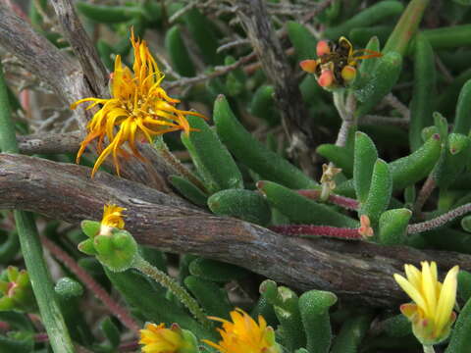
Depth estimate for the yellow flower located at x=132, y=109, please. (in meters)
0.186 m.
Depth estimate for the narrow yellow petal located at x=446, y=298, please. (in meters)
0.160 m.
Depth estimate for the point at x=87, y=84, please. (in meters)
0.206 m.
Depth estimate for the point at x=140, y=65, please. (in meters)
0.190 m.
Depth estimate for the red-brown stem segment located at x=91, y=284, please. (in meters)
0.228 m.
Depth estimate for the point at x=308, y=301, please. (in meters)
0.184 m.
